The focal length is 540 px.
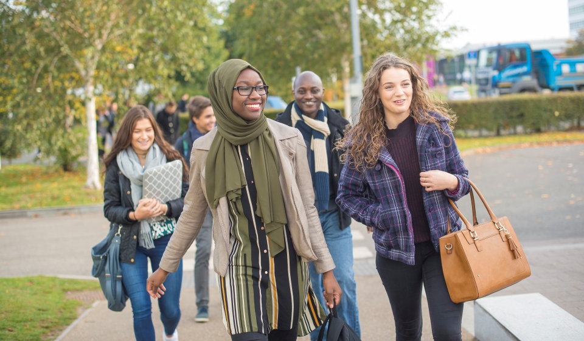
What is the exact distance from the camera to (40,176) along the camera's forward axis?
60.2 ft

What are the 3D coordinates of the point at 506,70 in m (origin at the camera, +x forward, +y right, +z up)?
(31.97, 12.58, 5.85)

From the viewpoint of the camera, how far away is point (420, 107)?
3.21 meters

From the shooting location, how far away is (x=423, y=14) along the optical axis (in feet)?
67.4

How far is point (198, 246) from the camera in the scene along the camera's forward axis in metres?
5.52

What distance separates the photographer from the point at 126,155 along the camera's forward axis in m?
4.24

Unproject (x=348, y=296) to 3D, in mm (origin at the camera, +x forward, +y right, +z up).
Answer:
(4012, 414, -932)

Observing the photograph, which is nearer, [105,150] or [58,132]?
[58,132]

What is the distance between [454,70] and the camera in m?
72.0

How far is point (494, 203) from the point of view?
1028cm

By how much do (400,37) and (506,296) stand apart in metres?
18.1

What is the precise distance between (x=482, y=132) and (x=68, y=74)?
16.4 meters

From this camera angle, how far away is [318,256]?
3.03m

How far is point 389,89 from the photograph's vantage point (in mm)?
3188

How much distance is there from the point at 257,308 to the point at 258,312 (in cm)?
2

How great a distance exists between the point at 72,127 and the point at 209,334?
14.3 m

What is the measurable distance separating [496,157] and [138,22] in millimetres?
11011

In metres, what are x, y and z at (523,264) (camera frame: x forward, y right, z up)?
(2.97, 1.26, -0.51)

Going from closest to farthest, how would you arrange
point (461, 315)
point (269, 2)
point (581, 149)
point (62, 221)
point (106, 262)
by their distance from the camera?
point (461, 315), point (106, 262), point (62, 221), point (581, 149), point (269, 2)

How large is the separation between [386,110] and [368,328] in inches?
91.1

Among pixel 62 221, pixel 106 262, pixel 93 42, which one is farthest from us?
pixel 93 42

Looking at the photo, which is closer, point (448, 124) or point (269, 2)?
point (448, 124)
